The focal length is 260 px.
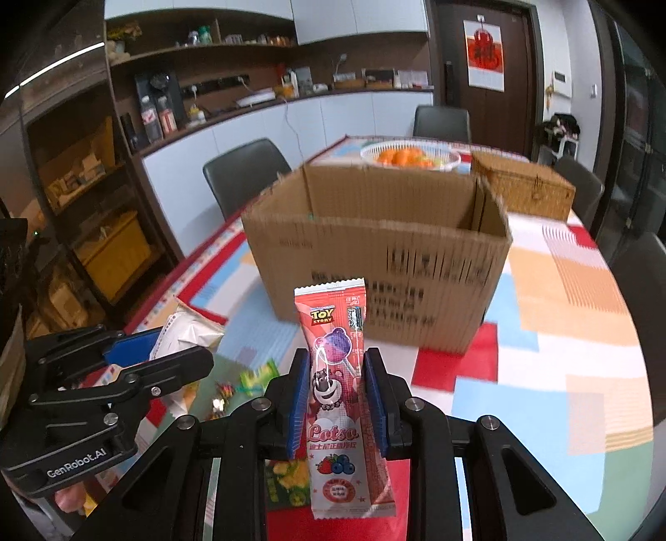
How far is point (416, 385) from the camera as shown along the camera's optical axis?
0.237 meters

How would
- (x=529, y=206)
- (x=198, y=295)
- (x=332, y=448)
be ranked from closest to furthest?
(x=332, y=448), (x=198, y=295), (x=529, y=206)

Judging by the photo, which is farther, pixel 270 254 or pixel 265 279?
pixel 265 279

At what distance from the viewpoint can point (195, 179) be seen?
3.026 ft

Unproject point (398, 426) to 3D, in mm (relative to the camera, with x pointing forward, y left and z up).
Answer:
(69, -19, -43)

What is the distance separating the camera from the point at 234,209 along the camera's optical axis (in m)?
0.827

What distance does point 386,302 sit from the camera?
0.228 metres

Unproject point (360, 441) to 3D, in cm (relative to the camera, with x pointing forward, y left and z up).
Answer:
(9.6, -1.0, -6.7)

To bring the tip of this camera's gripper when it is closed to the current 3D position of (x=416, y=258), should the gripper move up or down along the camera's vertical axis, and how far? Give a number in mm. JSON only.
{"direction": "up", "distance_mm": 57}

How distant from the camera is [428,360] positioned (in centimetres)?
25.5

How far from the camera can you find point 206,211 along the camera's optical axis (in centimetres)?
102.7

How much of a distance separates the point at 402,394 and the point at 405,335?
17.8 centimetres

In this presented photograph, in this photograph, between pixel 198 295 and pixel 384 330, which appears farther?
pixel 198 295

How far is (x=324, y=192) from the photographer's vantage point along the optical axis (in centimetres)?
32.6

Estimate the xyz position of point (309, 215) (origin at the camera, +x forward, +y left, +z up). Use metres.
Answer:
(0.352, 0.038, 0.101)

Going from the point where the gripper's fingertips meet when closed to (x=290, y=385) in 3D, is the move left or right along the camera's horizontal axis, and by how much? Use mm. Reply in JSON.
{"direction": "left", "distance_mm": 18}

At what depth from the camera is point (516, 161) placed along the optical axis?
1.523ft

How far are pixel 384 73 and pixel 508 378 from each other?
2.230m

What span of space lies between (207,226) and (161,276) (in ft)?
1.190

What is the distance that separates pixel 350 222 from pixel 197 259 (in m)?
0.397

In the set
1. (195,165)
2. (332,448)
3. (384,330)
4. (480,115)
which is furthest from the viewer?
(480,115)

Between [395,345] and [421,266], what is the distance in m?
0.120

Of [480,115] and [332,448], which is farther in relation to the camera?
[480,115]

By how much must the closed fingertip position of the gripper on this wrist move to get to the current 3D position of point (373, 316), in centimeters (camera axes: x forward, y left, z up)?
(12.0, -3.5, 0.7)

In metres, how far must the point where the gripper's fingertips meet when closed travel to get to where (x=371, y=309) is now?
0.119

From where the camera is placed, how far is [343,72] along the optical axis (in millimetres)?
1622

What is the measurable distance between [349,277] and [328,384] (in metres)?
0.123
